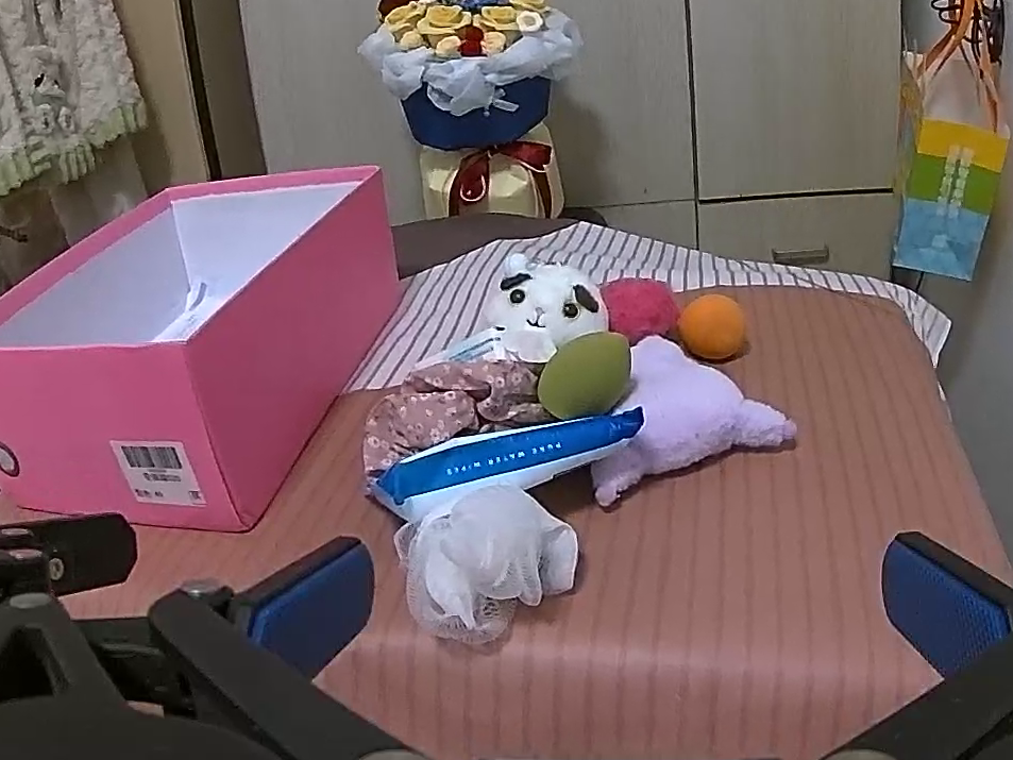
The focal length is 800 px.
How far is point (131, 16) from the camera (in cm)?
111.9
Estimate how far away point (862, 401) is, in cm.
45.2
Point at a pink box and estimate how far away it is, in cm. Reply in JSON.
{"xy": [156, 377], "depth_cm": 31.5}
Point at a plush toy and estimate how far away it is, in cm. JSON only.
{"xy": [694, 407], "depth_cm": 39.1}
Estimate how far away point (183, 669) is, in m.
0.07
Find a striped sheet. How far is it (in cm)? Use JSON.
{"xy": [440, 306], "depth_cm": 58.4}
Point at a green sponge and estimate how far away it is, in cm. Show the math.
Position in the image: (588, 373)
Endpoints: (540, 375), (629, 375)
Size in pixels = 629 − 540 = 89 px
Actual size ≈ 4.5 cm
Depth = focal length × actual size ÷ size in pixels = 800 × 4.5 ÷ 89 = 40.4 cm
